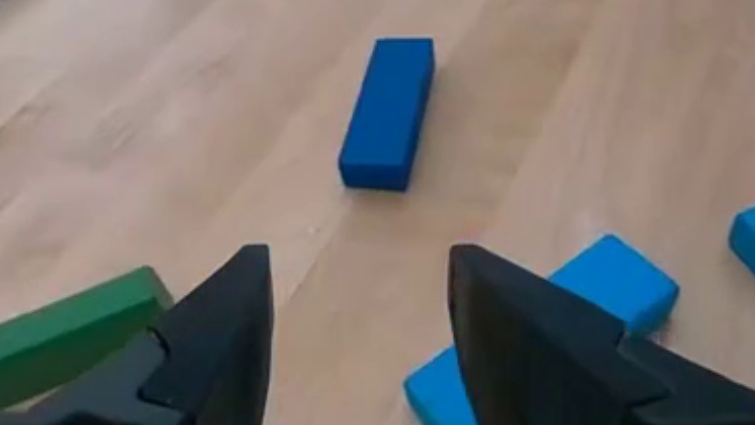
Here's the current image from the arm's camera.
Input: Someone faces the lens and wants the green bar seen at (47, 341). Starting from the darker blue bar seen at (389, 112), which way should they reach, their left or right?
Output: right
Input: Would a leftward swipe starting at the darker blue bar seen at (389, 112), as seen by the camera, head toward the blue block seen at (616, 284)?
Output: no
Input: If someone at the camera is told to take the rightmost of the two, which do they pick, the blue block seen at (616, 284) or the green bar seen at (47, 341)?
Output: the blue block
